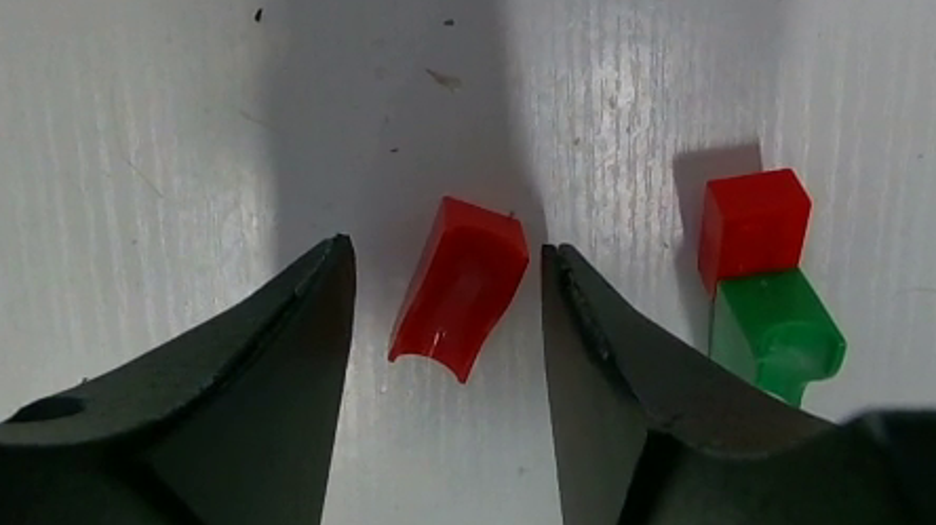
> If every pixel's x is replaced by image width minus x, does the red-on-green lego at [772, 332] then sit to the right or left of the small red lego at [473, 264]?
left
> Shifting the red-on-green lego at [772, 332] which way, right or left in the camera view, would widen the horizontal gap between it and the small red lego at [473, 264]?
right
